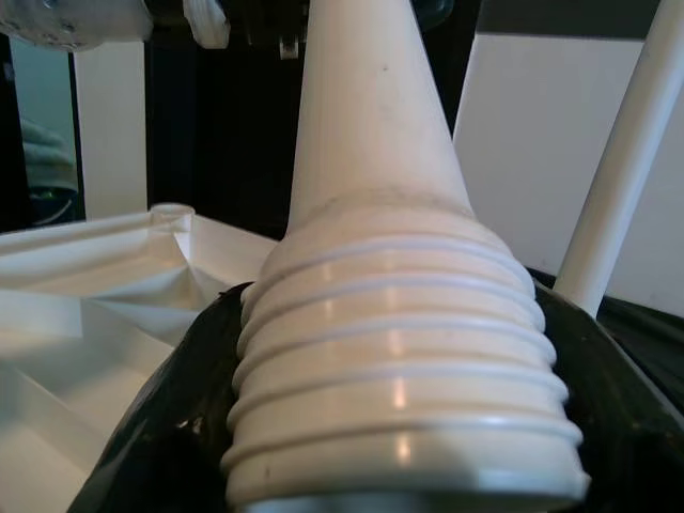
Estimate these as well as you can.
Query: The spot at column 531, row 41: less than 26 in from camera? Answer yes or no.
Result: Yes.
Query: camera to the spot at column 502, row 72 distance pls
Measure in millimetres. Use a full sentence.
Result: In camera coordinates, the spot at column 502, row 72 has a depth of 550 mm.
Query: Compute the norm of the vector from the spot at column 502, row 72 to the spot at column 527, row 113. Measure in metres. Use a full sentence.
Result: Going straight from the spot at column 502, row 72 to the spot at column 527, row 113 covers 0.065 m.
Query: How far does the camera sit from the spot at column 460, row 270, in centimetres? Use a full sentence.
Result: The range from the camera to the spot at column 460, row 270 is 5.8 cm.
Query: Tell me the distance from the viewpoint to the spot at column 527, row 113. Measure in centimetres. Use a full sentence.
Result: The distance from the camera to the spot at column 527, row 113 is 53.5 cm.
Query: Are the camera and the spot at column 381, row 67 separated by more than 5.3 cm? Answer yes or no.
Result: Yes.
